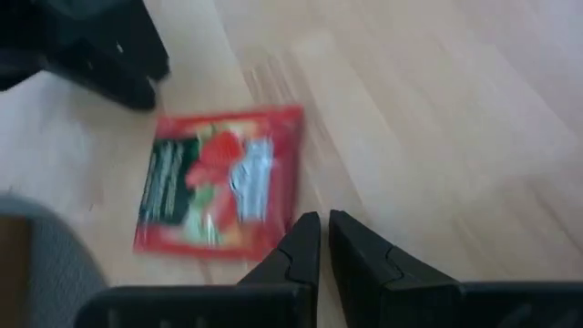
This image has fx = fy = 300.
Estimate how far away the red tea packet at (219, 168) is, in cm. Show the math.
Real size ≈ 5.8 cm
Endpoints: (210, 258), (226, 112)
Size in pixels = √((226 - 210)² + (258 - 112)²) = 147 px
Depth = focal length · real size / size in pixels = 300 · 5.8 / 147 = 11.8 cm
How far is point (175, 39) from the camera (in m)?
0.149
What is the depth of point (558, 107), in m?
0.086
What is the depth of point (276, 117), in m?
0.113
